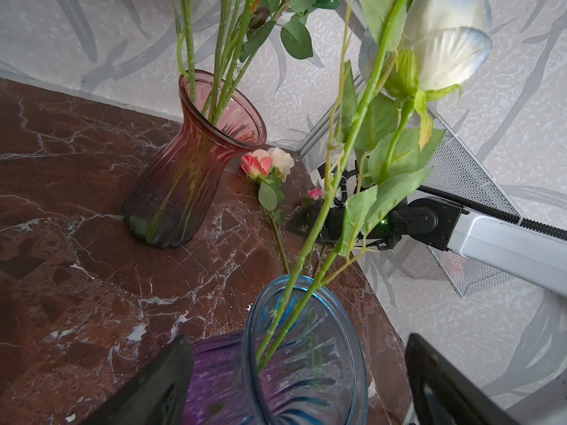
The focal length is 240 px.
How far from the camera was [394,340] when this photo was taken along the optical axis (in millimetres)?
600

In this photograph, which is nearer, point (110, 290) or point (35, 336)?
point (35, 336)

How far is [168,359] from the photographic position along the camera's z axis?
8.2cm

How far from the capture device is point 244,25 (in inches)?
8.53

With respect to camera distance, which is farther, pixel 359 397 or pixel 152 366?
pixel 359 397

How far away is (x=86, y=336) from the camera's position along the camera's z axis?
263 mm

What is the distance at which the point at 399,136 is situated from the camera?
0.519ft

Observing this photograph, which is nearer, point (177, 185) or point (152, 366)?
point (152, 366)

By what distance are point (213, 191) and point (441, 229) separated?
30.5 centimetres

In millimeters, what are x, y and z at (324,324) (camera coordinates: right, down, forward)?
(34, 84, 190)

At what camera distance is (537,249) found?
0.256m

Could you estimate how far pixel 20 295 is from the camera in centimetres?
25.1

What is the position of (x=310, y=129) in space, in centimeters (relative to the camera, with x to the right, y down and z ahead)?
(10.0, -27.6, 84.3)

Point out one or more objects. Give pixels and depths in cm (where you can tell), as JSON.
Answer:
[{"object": "purple-and-blue glass vase", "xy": [305, 349]}, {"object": "red vase", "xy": [195, 158], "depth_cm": 27.3}]

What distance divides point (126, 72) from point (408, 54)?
49.7 cm

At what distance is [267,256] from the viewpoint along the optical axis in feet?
1.595

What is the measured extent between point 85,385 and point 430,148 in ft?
1.187

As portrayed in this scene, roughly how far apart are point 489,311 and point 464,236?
1.373 feet
